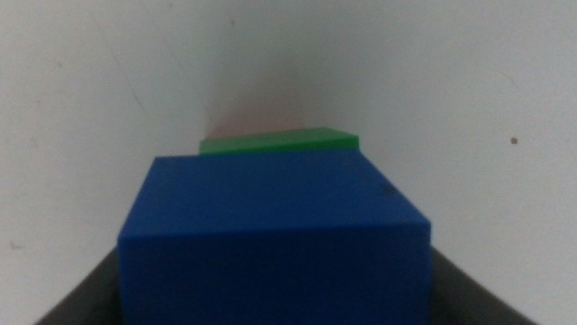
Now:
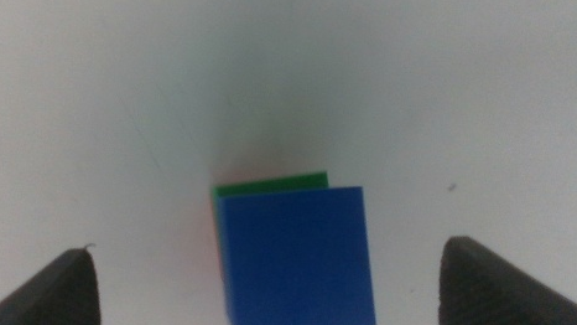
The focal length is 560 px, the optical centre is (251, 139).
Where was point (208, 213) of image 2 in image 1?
hidden
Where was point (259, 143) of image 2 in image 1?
[271, 91]
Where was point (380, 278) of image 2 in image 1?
hidden
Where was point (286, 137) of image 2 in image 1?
[305, 84]
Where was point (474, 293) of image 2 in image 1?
on the gripper
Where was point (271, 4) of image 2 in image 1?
out of view
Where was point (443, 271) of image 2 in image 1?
on the gripper
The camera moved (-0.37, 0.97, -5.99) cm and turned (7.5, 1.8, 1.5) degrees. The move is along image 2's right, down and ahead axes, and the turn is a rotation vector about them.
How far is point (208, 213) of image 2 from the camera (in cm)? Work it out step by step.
In image 1: hidden, so can't triangulate
Depth: about 32.1 cm
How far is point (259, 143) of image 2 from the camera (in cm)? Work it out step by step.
In image 1: (271, 91)
Lens distortion: small
Without the rotation = (271, 91) rotated by (-7.5, -1.8, -1.5) degrees = (253, 164)
Shift in y = 164 - 143 = 21 px
Pixels from centre = 164 - 139 = 25 px
Depth = (focal length * move down - pixels from centre * move ahead) / shift = (560 * 0.97 - 25 * (-5.99)) / 21 = (543.2 - (-149.75)) / 21 = 692.95 / 21 = 33.0 cm
